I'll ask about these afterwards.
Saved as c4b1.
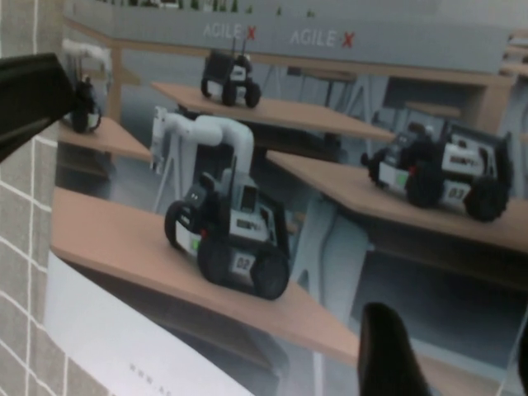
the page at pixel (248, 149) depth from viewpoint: 183 millimeters.
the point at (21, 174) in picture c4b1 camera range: 299 millimeters.
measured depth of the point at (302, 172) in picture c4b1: 168 millimeters.
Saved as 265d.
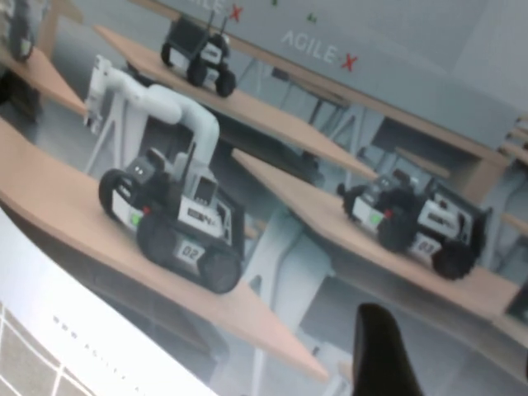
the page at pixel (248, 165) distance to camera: 163 millimeters.
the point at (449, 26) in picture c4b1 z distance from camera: 131 millimeters.
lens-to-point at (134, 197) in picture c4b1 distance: 231 millimeters.
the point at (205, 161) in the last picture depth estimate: 172 millimeters.
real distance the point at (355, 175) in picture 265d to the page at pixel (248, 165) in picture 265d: 37 millimeters.
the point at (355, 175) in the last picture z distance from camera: 146 millimeters.
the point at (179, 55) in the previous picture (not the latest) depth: 200 millimeters.
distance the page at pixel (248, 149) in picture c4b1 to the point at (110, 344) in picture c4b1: 133 millimeters.
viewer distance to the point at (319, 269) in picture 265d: 159 millimeters.
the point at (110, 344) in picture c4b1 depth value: 252 millimeters.
